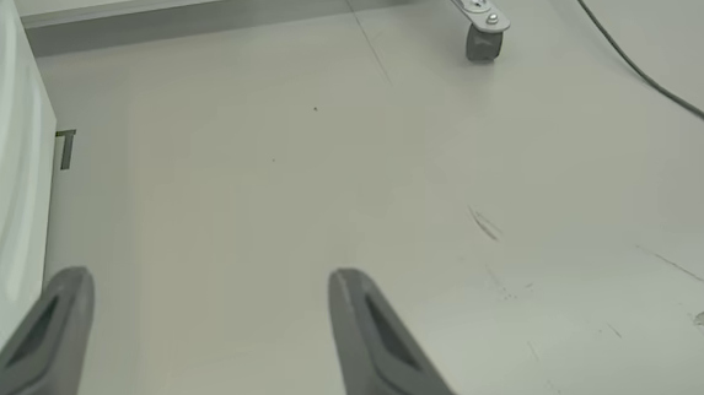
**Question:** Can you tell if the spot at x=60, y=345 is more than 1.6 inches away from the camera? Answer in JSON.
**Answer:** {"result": true}

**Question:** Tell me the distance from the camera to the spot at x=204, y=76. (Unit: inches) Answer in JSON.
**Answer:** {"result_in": 32.2}

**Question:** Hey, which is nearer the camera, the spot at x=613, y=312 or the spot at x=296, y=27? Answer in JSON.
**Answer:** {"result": "spot at x=613, y=312"}

